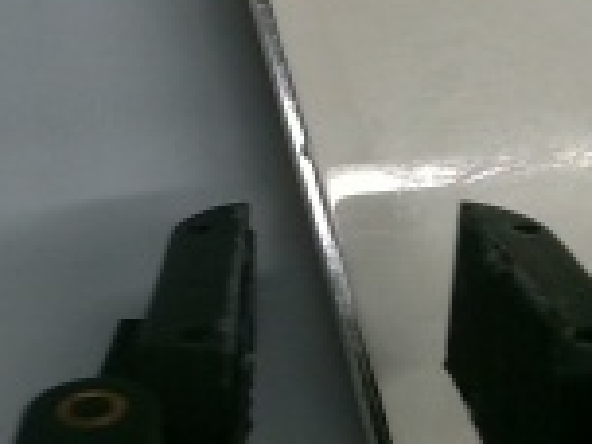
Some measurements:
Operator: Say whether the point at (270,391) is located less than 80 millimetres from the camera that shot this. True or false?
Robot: False.
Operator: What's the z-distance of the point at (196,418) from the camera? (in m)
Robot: 0.07
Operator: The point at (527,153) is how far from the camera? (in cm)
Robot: 15
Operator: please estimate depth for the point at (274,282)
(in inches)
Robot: 5
